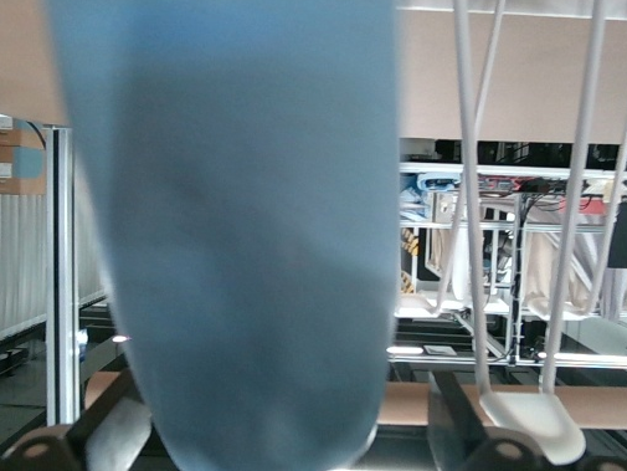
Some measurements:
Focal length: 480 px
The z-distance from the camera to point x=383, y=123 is 4 in.
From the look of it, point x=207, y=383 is 5 in from the camera.
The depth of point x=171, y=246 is 4 in.
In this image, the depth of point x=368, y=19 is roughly 4 in.
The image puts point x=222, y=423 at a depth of 5 in.
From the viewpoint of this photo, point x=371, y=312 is 5 in away.
